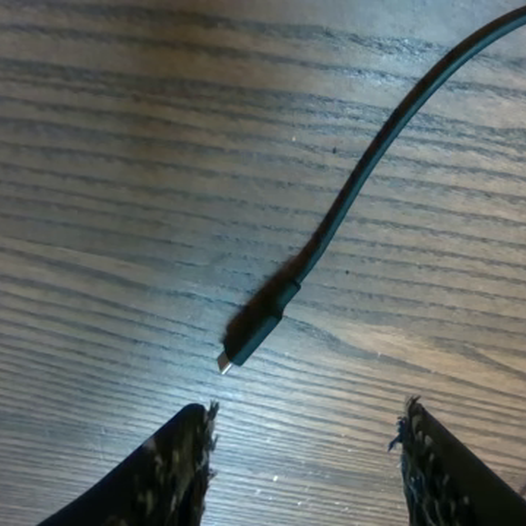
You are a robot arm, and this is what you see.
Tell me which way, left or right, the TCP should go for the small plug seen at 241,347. left
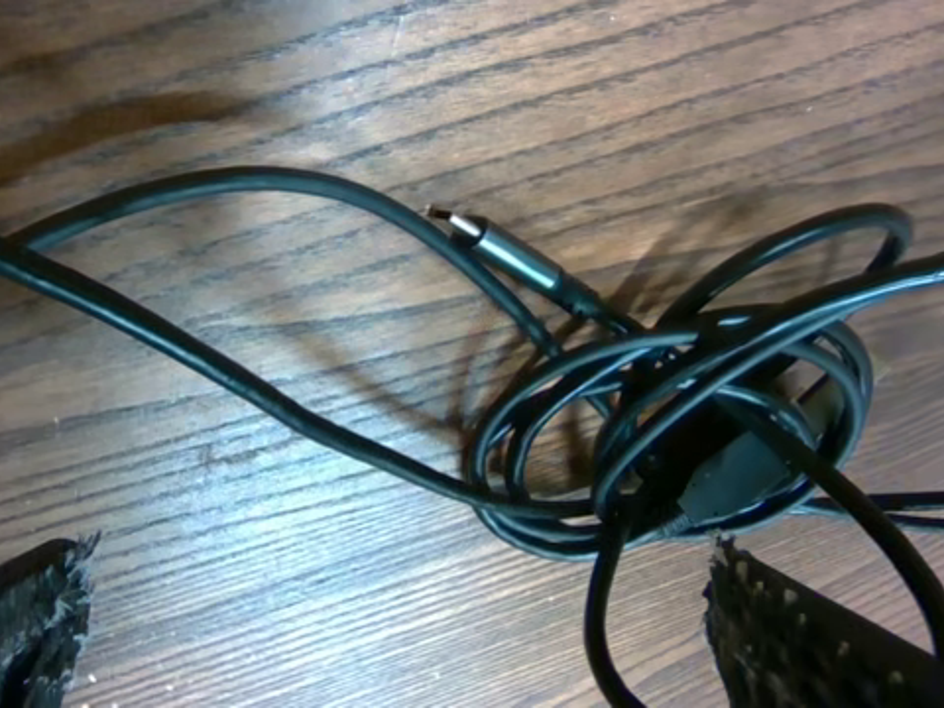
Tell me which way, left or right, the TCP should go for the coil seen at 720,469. right
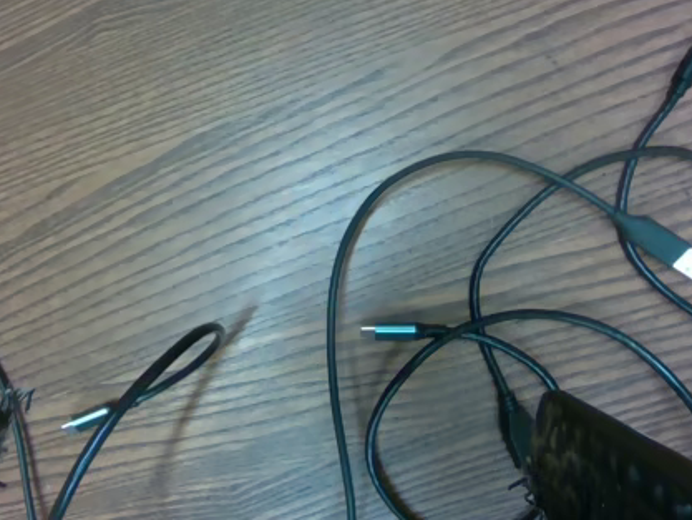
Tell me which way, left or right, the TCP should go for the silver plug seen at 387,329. right
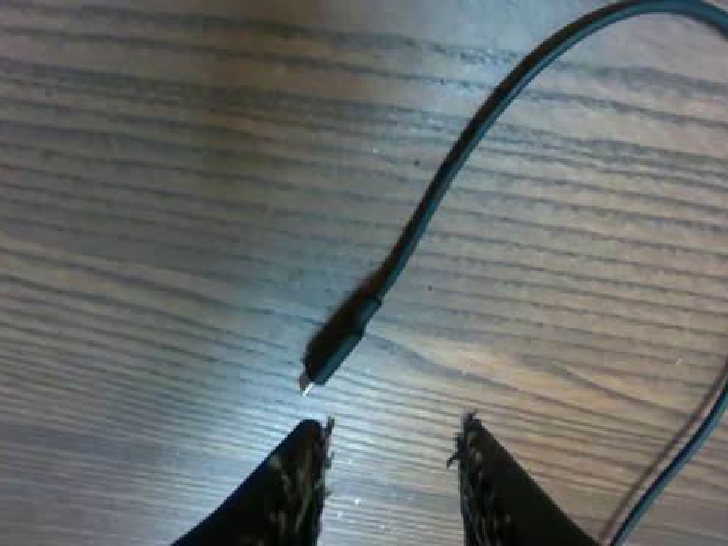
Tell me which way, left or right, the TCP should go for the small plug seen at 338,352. left
